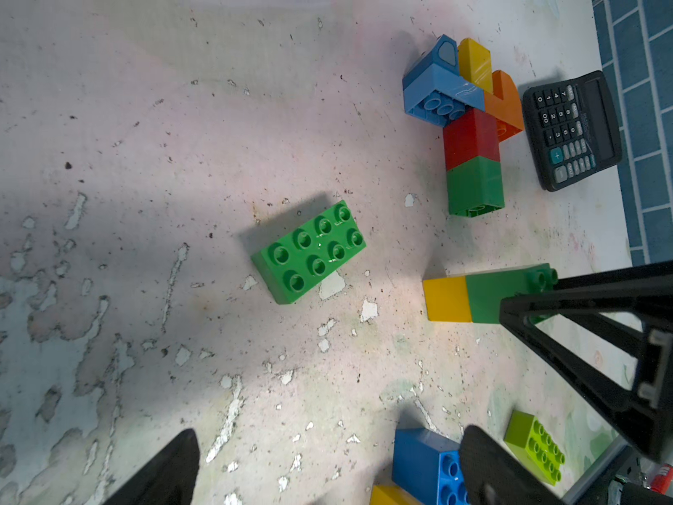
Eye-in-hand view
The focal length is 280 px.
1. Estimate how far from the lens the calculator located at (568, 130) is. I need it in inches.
14.6 inches
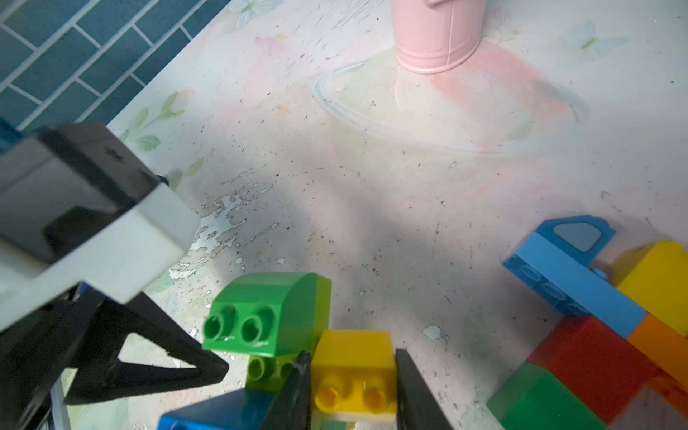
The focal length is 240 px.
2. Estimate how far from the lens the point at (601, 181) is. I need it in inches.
7.5 inches
